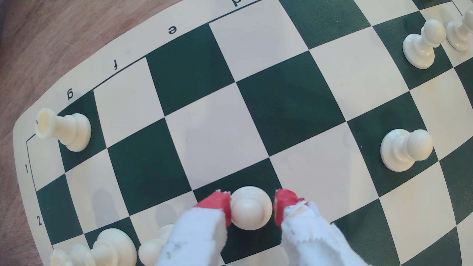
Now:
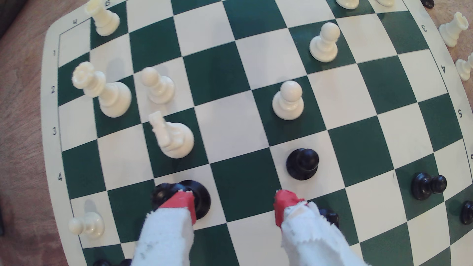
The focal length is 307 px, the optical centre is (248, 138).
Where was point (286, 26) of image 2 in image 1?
[341, 120]
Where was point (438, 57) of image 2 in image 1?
out of view
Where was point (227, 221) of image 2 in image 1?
out of view
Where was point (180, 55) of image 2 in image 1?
[188, 190]
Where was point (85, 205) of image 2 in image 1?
out of view
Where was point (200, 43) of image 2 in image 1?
[213, 168]
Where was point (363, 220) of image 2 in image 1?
out of view
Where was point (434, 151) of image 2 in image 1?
out of view
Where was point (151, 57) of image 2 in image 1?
[145, 192]
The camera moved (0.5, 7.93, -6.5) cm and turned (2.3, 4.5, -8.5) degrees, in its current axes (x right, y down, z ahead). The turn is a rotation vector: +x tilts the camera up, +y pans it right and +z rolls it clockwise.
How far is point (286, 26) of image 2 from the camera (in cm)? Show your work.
Match in image 1: (341, 120)
Lens distortion: too large to triangulate
Estimated depth ≈ 19.4 cm
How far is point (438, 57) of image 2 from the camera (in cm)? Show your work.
Match in image 1: out of view, so can't triangulate
Estimated depth ≈ 18.7 cm
